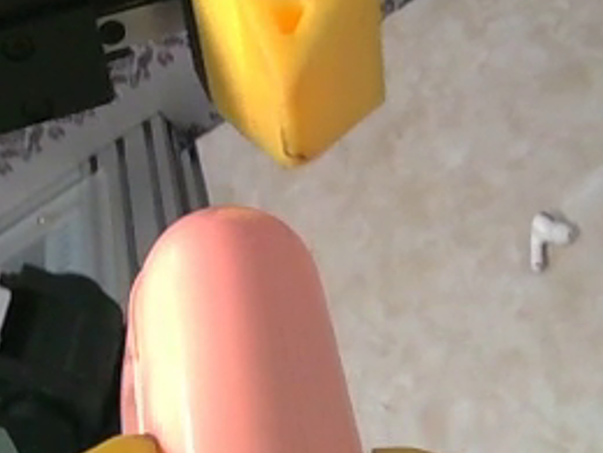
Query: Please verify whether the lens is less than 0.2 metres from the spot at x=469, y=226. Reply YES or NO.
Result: NO.
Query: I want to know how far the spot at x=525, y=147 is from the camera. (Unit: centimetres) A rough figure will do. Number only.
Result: 56
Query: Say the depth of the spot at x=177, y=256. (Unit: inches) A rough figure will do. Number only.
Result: 4
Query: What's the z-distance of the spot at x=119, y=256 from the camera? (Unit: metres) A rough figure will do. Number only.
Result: 0.71
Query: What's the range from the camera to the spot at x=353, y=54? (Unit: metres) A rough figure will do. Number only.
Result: 0.13
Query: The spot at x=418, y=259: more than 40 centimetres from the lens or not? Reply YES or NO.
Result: YES.
